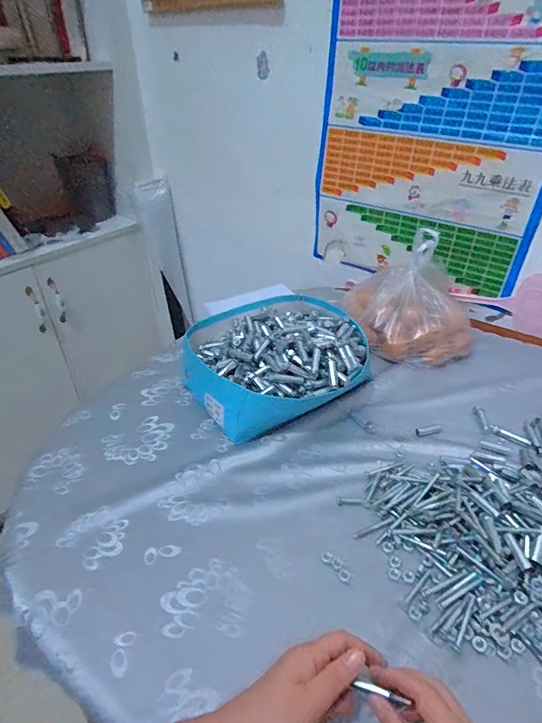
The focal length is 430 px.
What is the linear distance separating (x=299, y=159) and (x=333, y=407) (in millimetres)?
1009

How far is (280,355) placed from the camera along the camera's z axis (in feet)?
2.117

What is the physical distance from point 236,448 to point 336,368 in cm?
18.6

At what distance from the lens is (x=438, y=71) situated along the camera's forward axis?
2.472 ft

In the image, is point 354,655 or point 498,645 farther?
point 498,645

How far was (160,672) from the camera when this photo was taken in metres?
0.401

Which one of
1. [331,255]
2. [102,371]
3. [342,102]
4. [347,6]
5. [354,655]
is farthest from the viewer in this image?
[102,371]

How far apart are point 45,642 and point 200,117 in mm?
1270

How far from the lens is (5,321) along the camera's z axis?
3.778 ft

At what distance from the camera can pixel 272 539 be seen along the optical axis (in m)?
0.511

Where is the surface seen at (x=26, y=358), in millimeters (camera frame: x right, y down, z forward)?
(-714, -10, 1251)

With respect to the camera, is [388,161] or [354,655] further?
[388,161]

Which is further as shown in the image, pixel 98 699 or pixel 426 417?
pixel 426 417

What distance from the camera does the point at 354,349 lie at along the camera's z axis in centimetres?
66.4

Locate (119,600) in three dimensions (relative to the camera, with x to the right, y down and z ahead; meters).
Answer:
(-0.161, 0.254, 0.456)

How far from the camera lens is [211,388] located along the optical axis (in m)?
0.660

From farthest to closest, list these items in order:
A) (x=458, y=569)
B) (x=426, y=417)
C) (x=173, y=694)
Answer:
(x=426, y=417) → (x=458, y=569) → (x=173, y=694)

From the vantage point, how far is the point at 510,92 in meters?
0.708

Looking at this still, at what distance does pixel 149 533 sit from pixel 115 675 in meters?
0.144

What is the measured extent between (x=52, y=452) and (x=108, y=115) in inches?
42.61

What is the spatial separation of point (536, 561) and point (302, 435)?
1.041ft

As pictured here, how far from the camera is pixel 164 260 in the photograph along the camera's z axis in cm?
141.4

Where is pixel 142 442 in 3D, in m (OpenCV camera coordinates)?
(-0.191, 0.119, 0.636)
